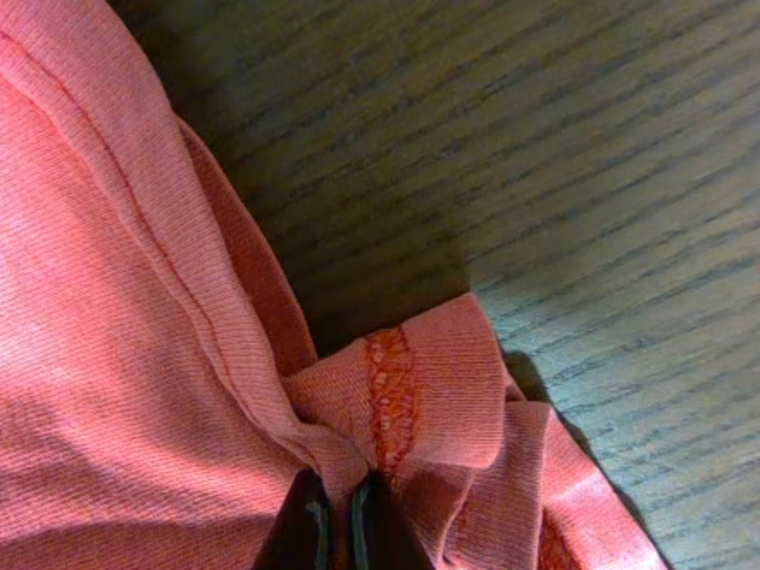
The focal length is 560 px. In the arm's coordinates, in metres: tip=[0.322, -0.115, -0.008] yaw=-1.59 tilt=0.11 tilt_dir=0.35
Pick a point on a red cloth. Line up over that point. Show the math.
Red cloth: at (71, 402)
Going straight down, the gripper lands at: (336, 493)
Offset right in the picture ≈ -0.046 m
Offset up in the picture ≈ 0.017 m
Picture right, in the arm's axes = (cos(yaw), sin(yaw)) = (cos(-1.59), sin(-1.59)) = (-0.019, -1.000)
Picture up, in the arm's axes = (-sin(yaw), cos(yaw)) = (1.000, -0.019)
Move = offset right × picture right + offset up × picture up = -0.046 × (-0.019, -1.000) + 0.017 × (1.000, -0.019) = (0.018, 0.046) m
Goal = tip + move = (0.322, -0.115) + (0.018, 0.046) = (0.340, -0.069) m
Length of the move = √(0.018² + 0.046²) = 0.049 m
Lined up already (within 0.02 m)? 0.049 ≥ 0.02, so no
